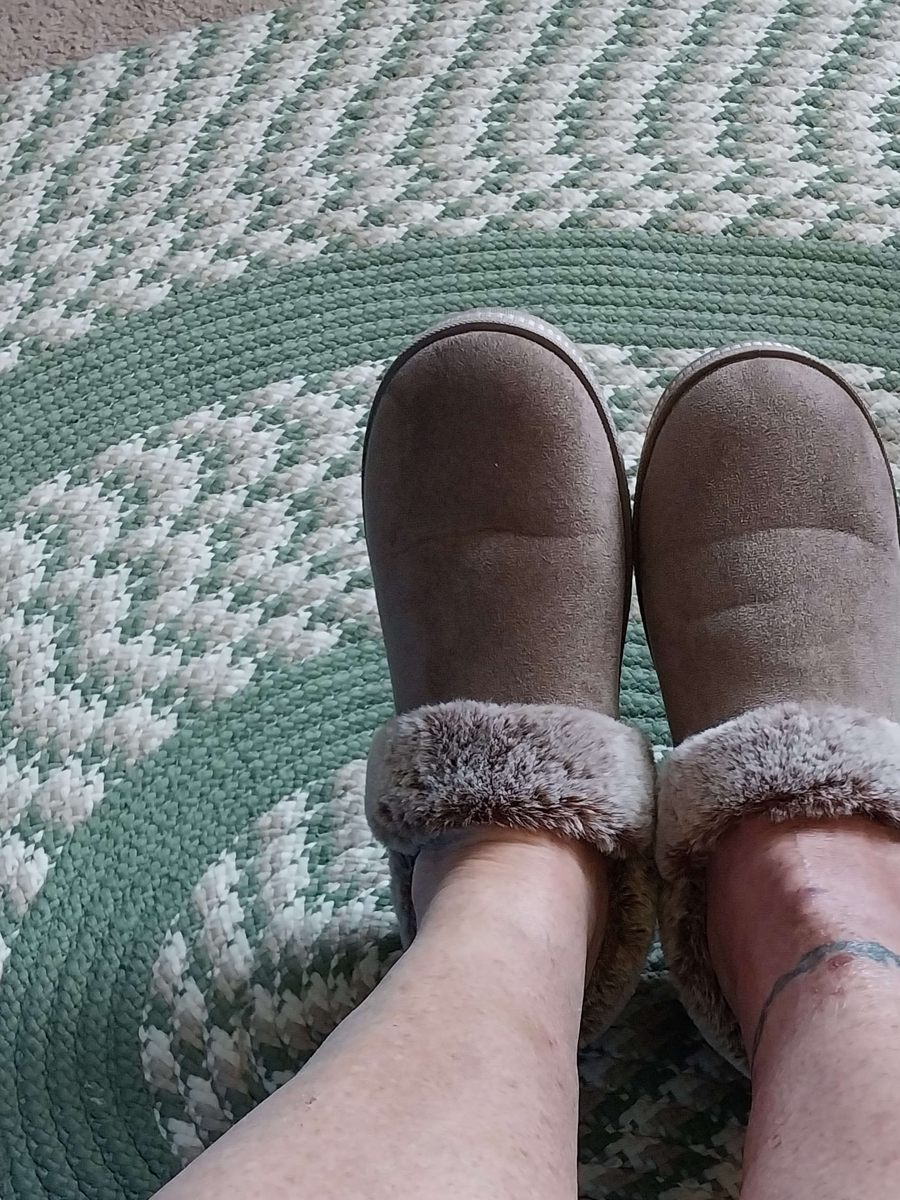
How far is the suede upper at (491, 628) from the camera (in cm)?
63.3
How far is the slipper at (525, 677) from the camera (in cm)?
63.3
